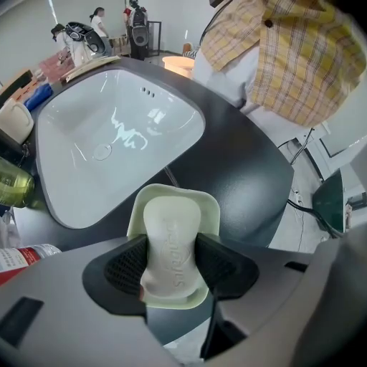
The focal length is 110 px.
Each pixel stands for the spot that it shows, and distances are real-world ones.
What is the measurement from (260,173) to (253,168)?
18 millimetres

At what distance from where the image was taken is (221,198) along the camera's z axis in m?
0.152

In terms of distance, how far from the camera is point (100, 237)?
0.104 m

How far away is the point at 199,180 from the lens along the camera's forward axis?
15.4 centimetres

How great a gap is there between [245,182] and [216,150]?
71 millimetres

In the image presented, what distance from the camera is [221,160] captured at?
0.567 ft

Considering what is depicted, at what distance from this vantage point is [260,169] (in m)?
0.183

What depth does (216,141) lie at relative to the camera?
0.601 ft

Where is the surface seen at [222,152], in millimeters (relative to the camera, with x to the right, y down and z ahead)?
(67, -53, 178)

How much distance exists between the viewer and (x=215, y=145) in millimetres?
180

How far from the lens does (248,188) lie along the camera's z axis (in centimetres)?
16.6

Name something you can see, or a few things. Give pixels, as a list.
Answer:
- sink [85,121]
- soap [170,247]

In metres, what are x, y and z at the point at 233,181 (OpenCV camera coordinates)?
(0.080, -0.003, 0.165)
